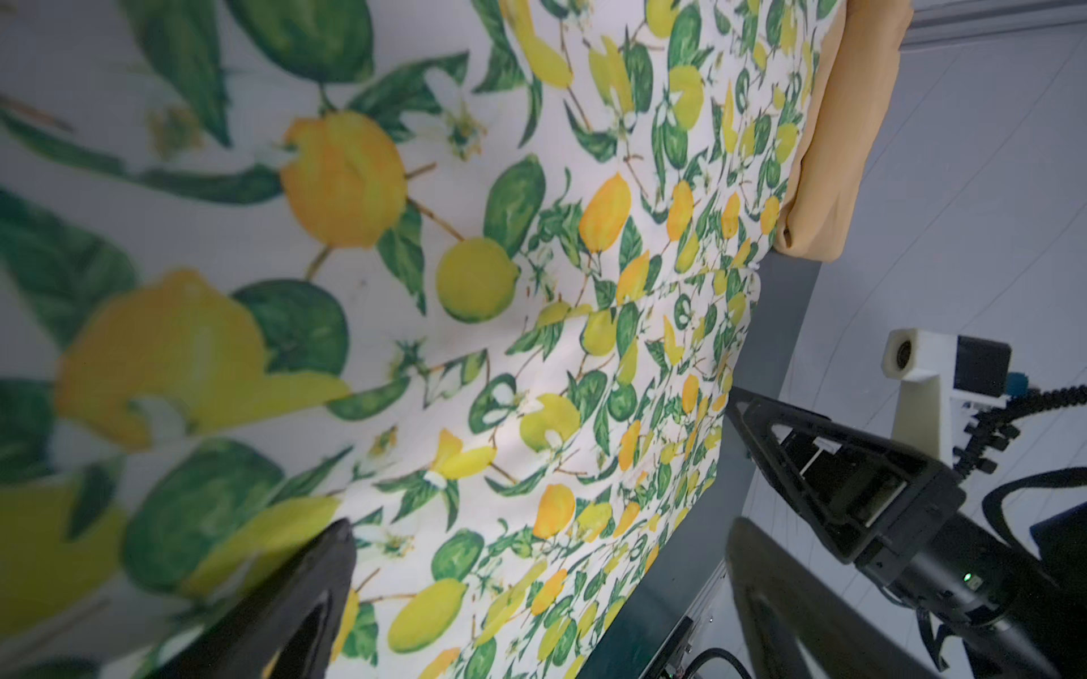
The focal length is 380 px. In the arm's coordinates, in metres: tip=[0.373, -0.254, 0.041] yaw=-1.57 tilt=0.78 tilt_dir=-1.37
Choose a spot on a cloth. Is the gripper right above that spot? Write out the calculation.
Cloth: at (386, 241)
Going straight down, the gripper lands at: (458, 482)
Error right in the image ~ -0.015 m
Error up in the image ~ 0.069 m
Image right, in the arm's axes = (cos(yaw), sin(yaw)) = (cos(-1.57), sin(-1.57)) = (0.001, -1.000)
Image up, in the arm's axes = (-sin(yaw), cos(yaw)) = (1.000, 0.001)
Move = error right * image right + error up * image up = -0.015 * (0.001, -1.000) + 0.069 * (1.000, 0.001) = (0.069, 0.015) m
New position = tip + move = (0.373, -0.254) + (0.069, 0.015) = (0.442, -0.239) m
Length of the move = sqrt(0.069**2 + 0.015**2) = 0.071 m
Lined up (within 0.02 m)? 0.071 >= 0.02, so no
